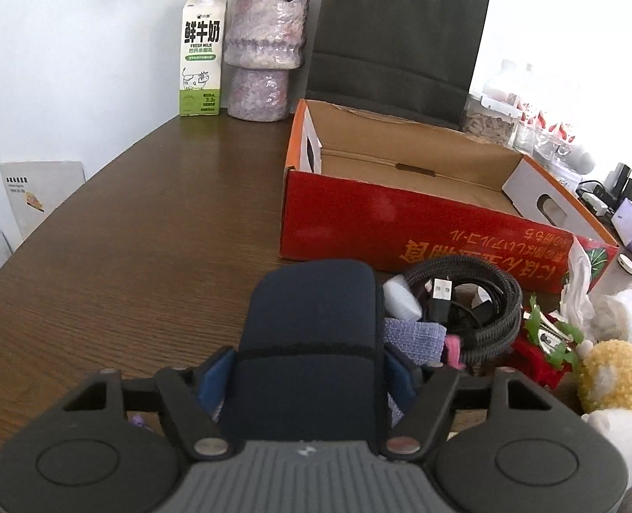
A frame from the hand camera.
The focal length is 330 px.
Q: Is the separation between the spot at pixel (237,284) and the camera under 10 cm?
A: no
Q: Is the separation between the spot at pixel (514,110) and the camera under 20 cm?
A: no
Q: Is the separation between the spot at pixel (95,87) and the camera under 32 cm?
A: no
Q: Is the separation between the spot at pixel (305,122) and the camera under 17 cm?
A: no
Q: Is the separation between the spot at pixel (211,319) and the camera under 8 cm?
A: no
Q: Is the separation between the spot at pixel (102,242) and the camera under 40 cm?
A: yes
